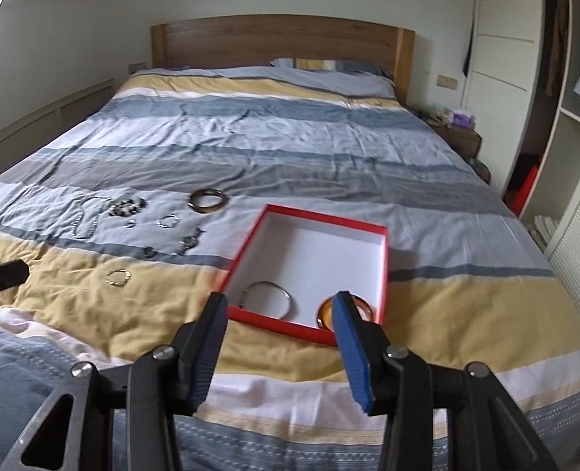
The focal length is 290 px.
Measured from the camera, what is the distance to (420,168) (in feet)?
2.439

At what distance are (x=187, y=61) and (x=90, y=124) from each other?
1.036m

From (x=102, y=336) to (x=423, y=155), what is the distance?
936 millimetres

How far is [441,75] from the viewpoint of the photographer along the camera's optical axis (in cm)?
161.8

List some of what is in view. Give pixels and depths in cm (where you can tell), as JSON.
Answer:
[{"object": "box", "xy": [381, 277]}, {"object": "brown wooden headboard", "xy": [278, 40], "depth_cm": 155.7}, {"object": "dark brown bangle", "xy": [207, 199]}]

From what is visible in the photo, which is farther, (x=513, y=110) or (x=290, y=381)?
(x=513, y=110)

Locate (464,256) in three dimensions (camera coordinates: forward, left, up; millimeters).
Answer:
(438, -311, -40)

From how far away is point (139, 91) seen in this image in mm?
1295

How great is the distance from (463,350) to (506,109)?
163.3 cm

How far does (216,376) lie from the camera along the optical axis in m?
0.281

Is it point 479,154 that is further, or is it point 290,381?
point 479,154

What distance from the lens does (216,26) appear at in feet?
4.945

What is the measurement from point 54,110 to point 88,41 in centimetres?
61.0

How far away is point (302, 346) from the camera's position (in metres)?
0.325

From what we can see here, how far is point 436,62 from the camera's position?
156.4 cm

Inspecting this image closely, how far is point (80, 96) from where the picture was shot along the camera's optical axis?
57.80 inches

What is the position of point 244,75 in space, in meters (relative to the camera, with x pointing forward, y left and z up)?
(1.433, 0.258, 0.916)
